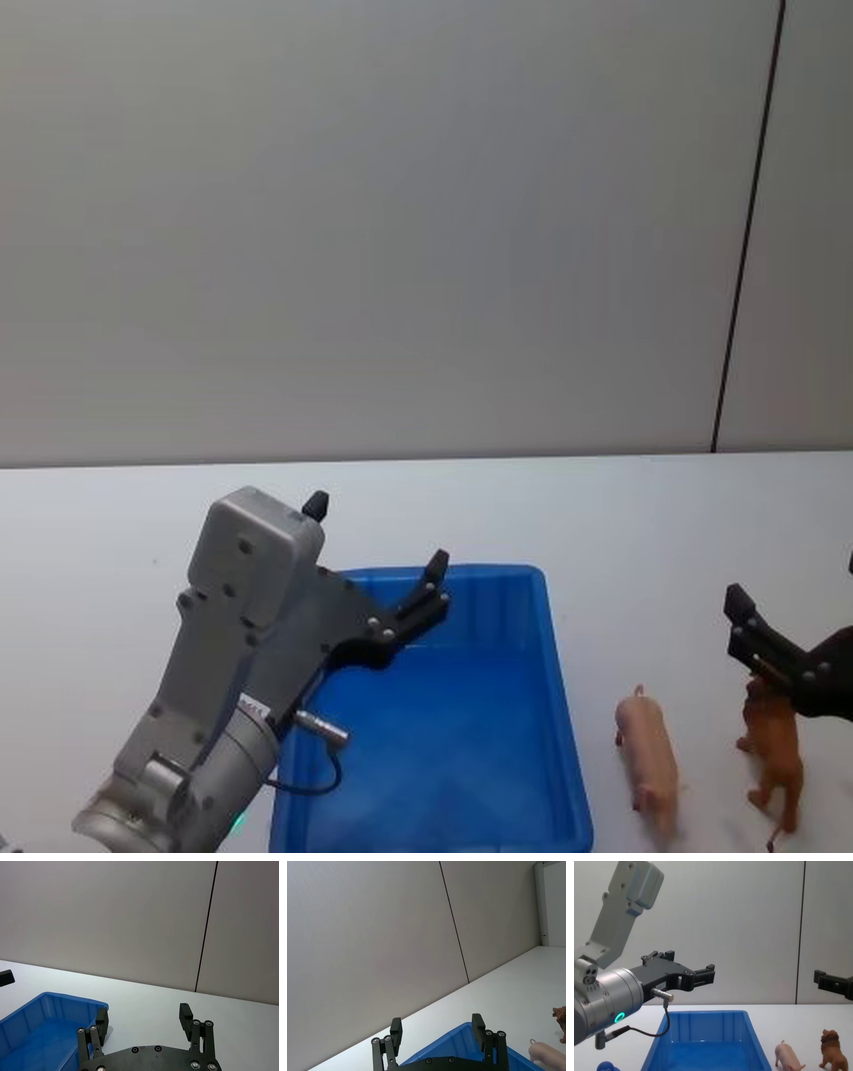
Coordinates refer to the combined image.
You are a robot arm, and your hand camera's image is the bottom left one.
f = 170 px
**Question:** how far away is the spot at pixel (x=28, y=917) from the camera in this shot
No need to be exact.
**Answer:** ~65 cm

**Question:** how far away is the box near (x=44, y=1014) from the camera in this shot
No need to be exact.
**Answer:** ~42 cm

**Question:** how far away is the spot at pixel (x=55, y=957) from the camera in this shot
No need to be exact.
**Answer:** ~69 cm

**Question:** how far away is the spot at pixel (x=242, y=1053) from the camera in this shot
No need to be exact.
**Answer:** ~36 cm

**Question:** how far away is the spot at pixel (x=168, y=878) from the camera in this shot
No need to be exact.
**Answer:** ~48 cm

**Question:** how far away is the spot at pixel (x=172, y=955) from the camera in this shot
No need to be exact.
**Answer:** ~55 cm

